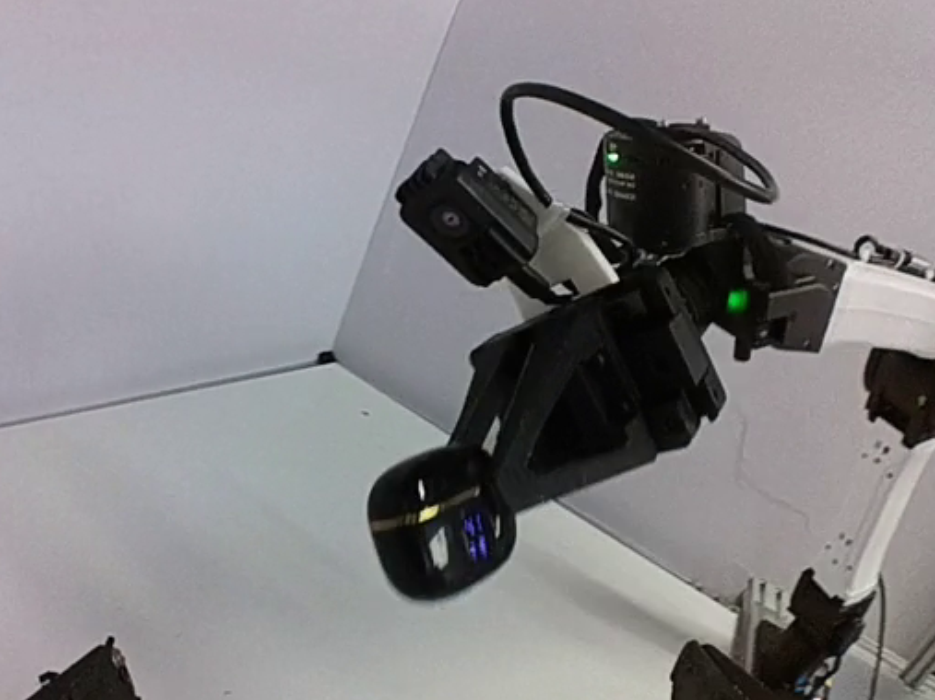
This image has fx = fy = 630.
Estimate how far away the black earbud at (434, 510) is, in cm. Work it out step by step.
Real size ≈ 4.2 cm
Edge pixels: (412, 457), (467, 586)
Size in pixels = sqrt((467 - 412)^2 + (586 - 457)^2) = 140 px
Depth = focal length * real size / size in pixels = 630 * 4.2 / 140 = 18.9 cm
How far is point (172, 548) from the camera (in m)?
0.502
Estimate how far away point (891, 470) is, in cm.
43.4
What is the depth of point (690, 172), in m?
0.256
